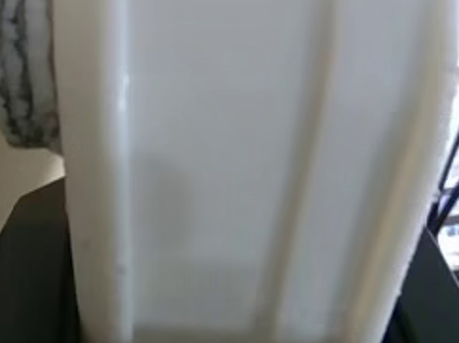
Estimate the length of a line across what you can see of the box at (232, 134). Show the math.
True size ≈ 2.8 cm
Opposite edges: (61, 134), (448, 134)
Apparent size = 448 − 61 = 387 px
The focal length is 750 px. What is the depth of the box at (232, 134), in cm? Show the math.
Distance = focal length × true size / apparent size = 750 × 2.8 / 387 = 5.4 cm
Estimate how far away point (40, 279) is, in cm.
6.7
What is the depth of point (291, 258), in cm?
5.6
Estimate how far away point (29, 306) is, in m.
0.06
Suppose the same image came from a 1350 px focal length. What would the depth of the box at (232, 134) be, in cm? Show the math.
Distance = focal length × true size / apparent size = 1350 × 2.8 / 387 = 9.8 cm
